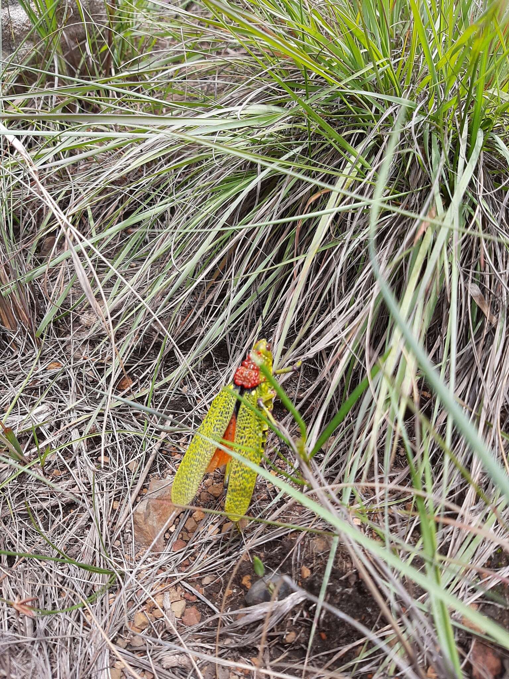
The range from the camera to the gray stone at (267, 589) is 26.1 centimeters.
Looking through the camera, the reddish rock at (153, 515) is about 28.3 centimeters away.
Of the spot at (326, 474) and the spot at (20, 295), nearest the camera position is the spot at (326, 474).
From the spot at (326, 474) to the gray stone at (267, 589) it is 5.0 centimeters.
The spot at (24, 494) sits 29.3 centimeters from the camera.
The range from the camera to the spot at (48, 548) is 27.7 centimeters.
